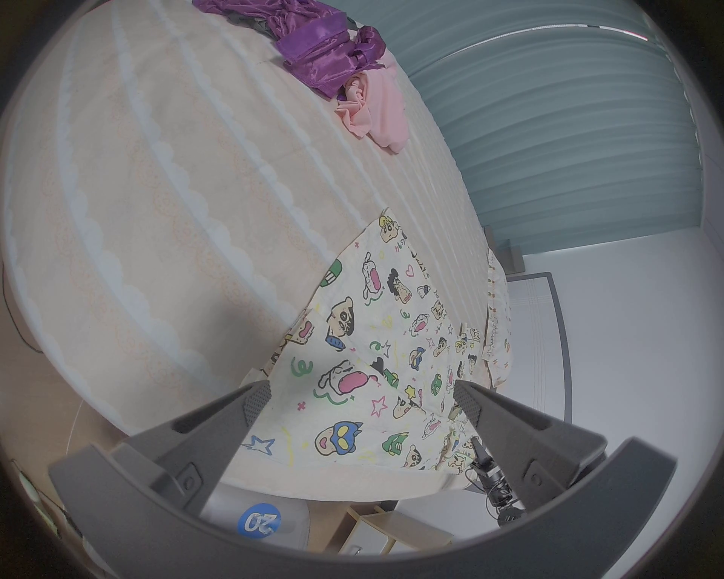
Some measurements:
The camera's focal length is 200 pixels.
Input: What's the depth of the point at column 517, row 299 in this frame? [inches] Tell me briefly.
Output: Roughly 46.0 inches.
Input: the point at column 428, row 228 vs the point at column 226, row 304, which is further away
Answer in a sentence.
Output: It's the point at column 428, row 228.
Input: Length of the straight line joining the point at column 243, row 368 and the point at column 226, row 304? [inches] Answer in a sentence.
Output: I'd say 2.0 inches.
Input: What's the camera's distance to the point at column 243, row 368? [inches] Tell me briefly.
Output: Looks like 5.0 inches.
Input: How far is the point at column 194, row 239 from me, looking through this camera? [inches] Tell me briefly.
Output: Approximately 4.4 inches.
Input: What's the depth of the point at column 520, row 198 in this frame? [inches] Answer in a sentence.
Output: It's roughly 45.1 inches from the lens.
